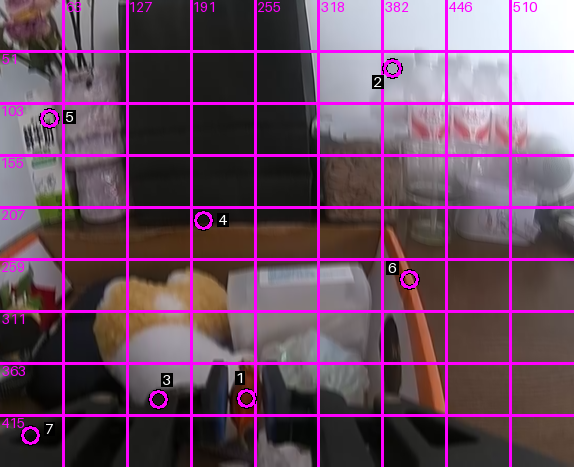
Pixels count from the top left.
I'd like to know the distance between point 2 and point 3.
about 55.2 centimetres
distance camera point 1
about 11.9 centimetres
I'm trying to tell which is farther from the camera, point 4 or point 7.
point 4
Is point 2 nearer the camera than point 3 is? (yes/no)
no
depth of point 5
about 52.8 centimetres
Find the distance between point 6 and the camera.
about 21.7 centimetres
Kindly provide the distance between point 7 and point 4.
about 47.4 centimetres
